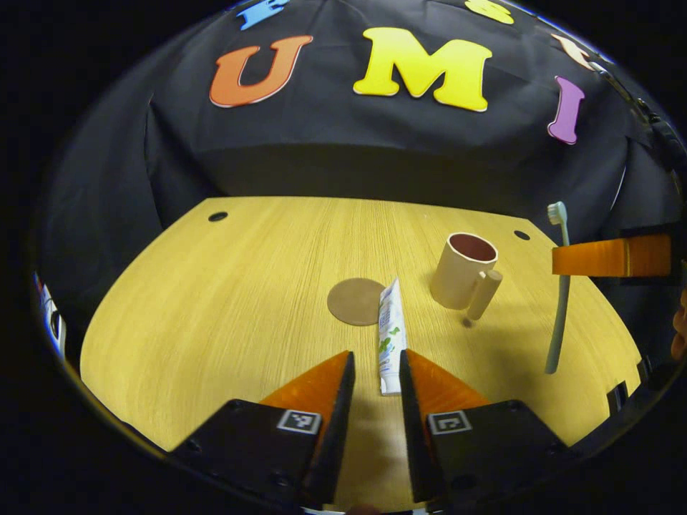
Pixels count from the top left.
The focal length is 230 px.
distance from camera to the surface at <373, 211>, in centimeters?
About 52.6cm from the camera.
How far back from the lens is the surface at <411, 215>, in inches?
Looks like 20.3in.
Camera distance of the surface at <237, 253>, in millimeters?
Around 377mm.
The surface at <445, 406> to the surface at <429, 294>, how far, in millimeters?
It's about 254mm.
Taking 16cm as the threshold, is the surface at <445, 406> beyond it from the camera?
No
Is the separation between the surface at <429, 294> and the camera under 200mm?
No
